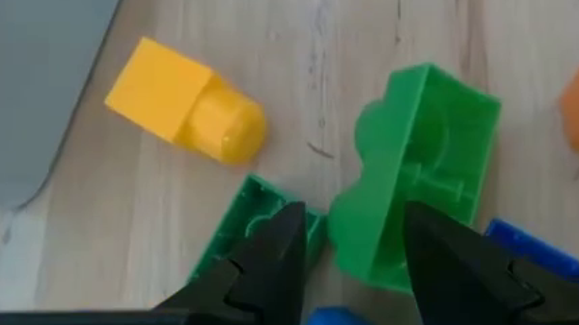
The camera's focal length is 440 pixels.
**Teleop check — nudging the hand 1.6 inches forward, would it still be short of the yellow block near (170, 95)?**
yes

**What is the two-direction offset between the gripper axis and the blue block near (501, 228)? No need to be exact. Don't use digits.**
two inches to the right, then one inch down

**The green block near (425, 127) within 3.2 inches of the fingers' ends?**
yes

**Left or right of the claw is the yellow block near (170, 95)?**
left

**What's the depth to the blue block near (501, 228)? No need to be exact. Don't use digits.**
five inches

